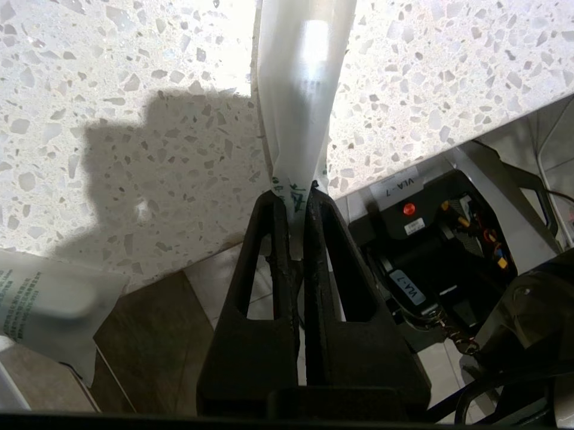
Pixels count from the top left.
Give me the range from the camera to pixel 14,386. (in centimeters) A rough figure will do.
Around 38 cm.
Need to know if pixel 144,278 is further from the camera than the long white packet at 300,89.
Yes.
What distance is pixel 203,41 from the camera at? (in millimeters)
It's 122 mm away.
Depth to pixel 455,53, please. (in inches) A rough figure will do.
Estimated at 5 in.
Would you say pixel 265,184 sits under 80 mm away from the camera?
No.
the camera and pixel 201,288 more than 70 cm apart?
Yes.
